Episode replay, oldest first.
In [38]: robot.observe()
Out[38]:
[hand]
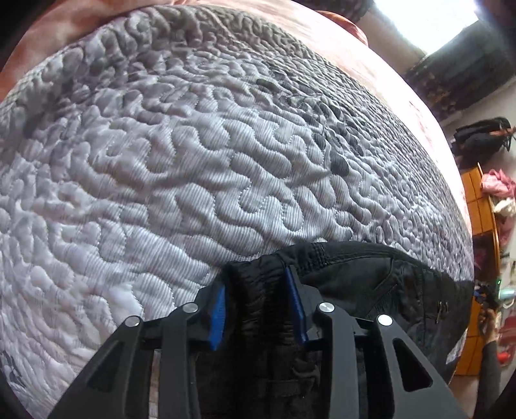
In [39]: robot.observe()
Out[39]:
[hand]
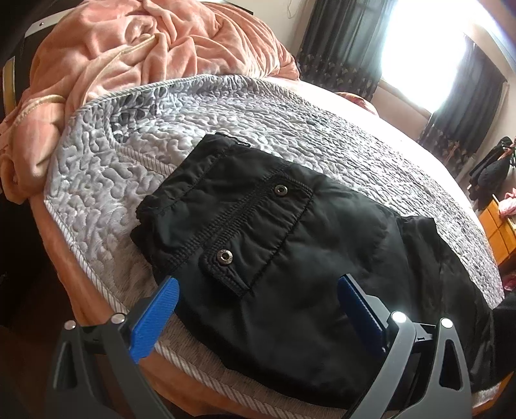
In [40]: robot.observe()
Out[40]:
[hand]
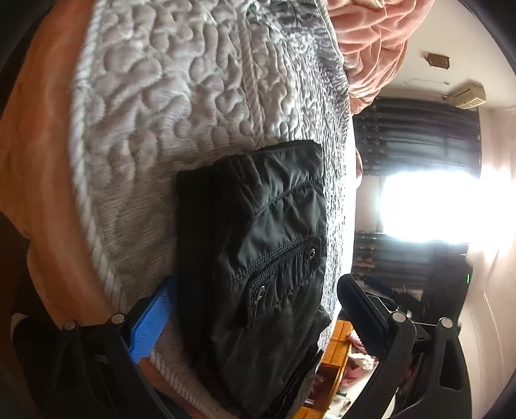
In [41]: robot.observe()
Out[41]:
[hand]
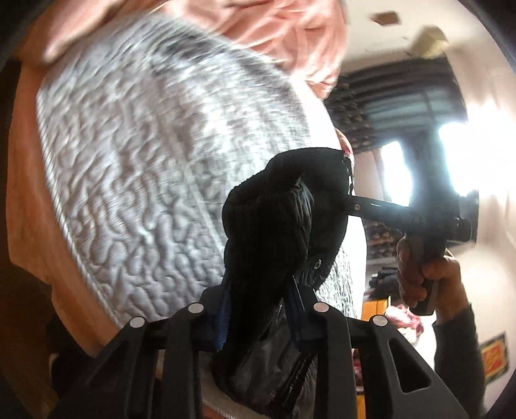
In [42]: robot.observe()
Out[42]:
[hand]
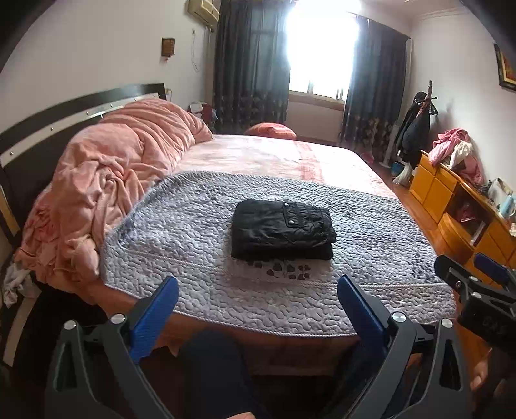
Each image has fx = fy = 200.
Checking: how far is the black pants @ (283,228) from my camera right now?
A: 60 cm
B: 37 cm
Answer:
A
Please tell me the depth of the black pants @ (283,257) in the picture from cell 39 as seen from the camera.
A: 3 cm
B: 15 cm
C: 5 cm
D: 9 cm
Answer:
B
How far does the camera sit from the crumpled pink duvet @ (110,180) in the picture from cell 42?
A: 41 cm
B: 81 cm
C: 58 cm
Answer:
C
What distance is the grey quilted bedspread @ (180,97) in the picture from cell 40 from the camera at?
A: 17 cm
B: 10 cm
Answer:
B
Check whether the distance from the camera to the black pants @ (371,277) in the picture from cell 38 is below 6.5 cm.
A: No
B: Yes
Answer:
A
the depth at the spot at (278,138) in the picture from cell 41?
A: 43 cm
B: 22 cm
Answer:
A
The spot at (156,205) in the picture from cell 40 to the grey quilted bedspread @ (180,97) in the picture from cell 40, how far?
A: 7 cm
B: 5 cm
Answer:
A
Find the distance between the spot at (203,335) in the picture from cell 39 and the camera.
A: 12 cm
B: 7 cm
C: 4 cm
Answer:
A
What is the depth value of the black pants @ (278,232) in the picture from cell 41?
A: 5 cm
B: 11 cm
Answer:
B
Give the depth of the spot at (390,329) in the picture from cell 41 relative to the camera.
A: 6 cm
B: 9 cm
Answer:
A
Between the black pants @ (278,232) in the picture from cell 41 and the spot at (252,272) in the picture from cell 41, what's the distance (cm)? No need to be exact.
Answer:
3 cm.
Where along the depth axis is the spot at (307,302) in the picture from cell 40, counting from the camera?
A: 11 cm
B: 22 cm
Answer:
B
